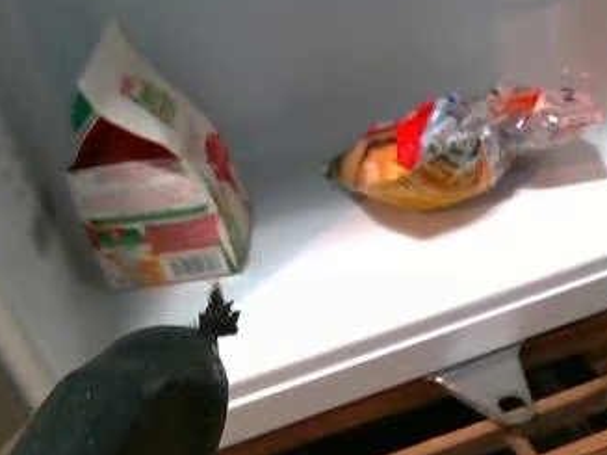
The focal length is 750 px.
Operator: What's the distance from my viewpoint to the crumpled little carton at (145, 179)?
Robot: I'd say 34.3 centimetres.
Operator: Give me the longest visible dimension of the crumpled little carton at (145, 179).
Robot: 12.2 centimetres or so.
